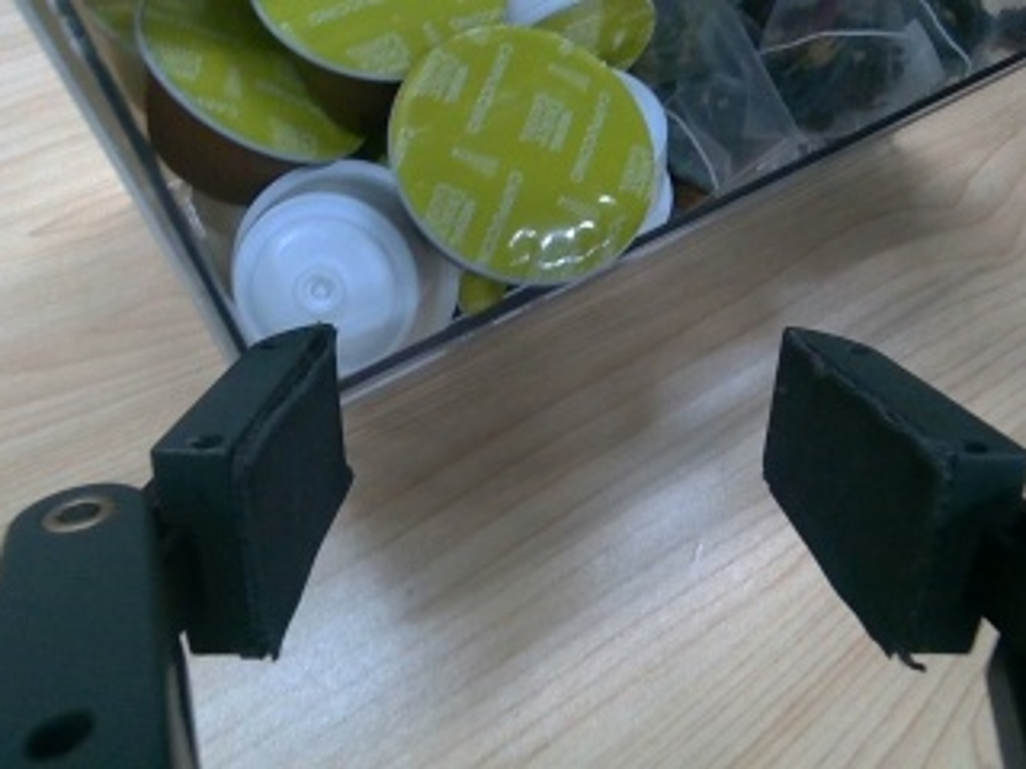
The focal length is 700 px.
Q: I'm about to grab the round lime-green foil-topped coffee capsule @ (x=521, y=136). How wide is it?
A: approx. 2.0 inches
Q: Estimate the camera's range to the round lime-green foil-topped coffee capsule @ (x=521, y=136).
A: approx. 5.2 inches
